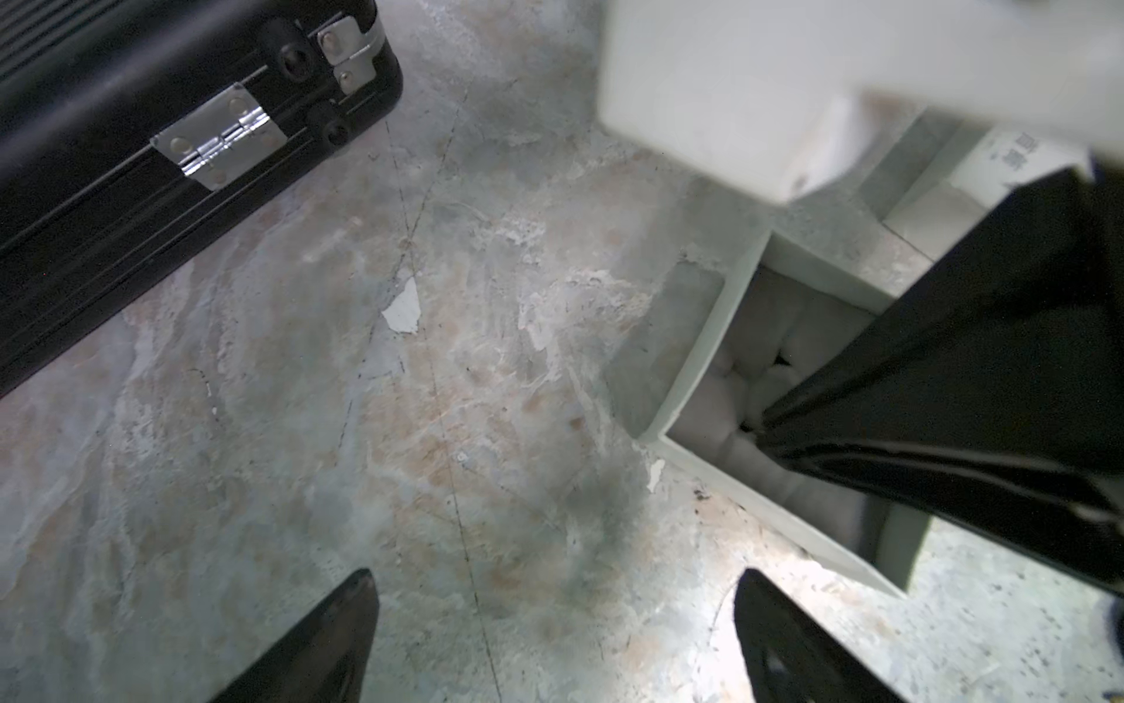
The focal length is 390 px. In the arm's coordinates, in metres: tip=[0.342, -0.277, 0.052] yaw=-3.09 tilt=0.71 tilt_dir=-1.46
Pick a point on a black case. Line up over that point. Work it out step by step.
Black case: pixel (107, 67)
Where the gripper would land: (562, 544)
Error right in the image ≈ -0.124 m
Error up in the image ≈ 0.128 m
Image right, in the arm's axes = (cos(yaw), sin(yaw)) = (cos(-3.09), sin(-3.09)) = (-0.999, -0.052)
Image up, in the arm's axes = (-sin(yaw), cos(yaw)) = (0.052, -0.999)
Move = error right × image right + error up × image up = -0.124 × (-0.999, -0.052) + 0.128 × (0.052, -0.999) = (0.131, -0.121) m
Target = tip + move = (0.342, -0.277) + (0.131, -0.121) = (0.473, -0.398) m
Length of the move = √(0.131² + (-0.121)²) = 0.178 m
Lined up to begin with (within 0.02 m)? 0.178 ≥ 0.02, so no
